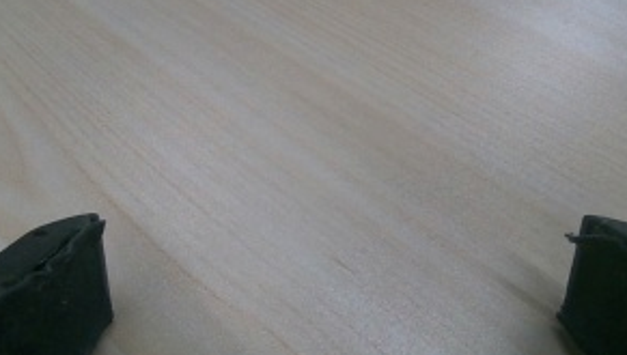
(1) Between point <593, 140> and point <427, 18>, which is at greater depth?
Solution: point <427, 18>
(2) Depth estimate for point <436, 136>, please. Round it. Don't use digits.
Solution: five inches
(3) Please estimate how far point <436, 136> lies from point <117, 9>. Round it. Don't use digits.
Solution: four inches
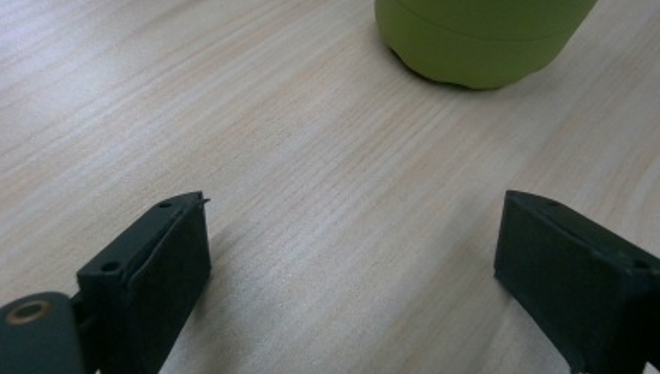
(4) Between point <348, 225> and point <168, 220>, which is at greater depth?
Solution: point <348, 225>
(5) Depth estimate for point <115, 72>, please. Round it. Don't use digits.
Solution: five inches
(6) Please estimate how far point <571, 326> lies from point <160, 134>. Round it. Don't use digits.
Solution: five inches
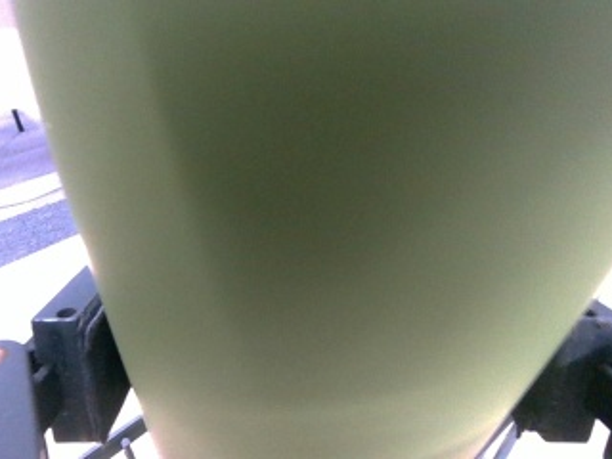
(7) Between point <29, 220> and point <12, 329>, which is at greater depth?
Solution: point <29, 220>
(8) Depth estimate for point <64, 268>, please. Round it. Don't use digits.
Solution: thirteen inches
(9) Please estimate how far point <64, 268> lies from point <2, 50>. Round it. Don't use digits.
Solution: fifty inches
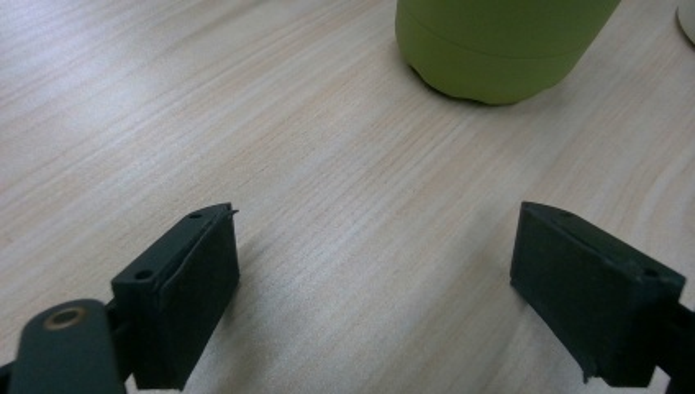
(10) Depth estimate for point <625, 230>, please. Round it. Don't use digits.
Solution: four inches
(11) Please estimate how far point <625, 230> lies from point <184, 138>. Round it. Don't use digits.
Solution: six inches
